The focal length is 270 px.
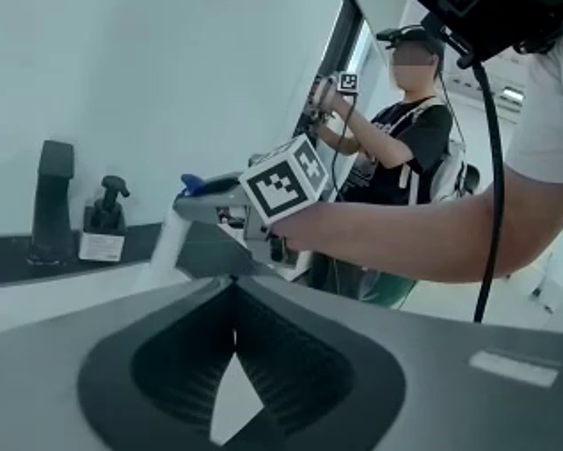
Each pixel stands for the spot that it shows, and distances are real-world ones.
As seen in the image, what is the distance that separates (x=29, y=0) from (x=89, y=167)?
0.894 feet

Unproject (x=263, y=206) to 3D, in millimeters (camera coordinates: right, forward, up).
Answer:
(-20, 305, 21)

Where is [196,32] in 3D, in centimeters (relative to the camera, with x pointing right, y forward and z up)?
(-14.4, 37.2, 33.5)

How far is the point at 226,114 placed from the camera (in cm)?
55.1

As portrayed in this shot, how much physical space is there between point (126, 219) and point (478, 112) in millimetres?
4025

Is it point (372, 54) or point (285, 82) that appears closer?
point (285, 82)

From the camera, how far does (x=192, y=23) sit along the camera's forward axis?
355mm

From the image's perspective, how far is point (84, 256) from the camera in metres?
0.363

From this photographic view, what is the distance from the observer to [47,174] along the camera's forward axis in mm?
228

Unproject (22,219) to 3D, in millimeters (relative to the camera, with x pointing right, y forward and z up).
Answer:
(-407, 318, -18)

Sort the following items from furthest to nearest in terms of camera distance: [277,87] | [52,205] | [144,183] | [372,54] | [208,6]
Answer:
[372,54] → [277,87] → [144,183] → [208,6] → [52,205]

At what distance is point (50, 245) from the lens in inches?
12.24

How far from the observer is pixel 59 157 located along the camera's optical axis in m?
0.261

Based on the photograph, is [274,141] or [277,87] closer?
[277,87]

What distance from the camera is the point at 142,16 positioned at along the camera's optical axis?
285 millimetres

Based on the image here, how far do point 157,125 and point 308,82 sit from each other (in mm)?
513

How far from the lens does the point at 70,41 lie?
0.755ft

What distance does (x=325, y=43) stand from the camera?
70.6cm

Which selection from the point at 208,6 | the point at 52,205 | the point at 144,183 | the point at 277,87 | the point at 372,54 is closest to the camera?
the point at 52,205

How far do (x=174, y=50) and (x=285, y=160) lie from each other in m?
0.301

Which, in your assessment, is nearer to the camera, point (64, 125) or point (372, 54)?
point (64, 125)

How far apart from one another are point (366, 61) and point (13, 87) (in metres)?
1.903

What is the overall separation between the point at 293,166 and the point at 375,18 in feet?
5.683
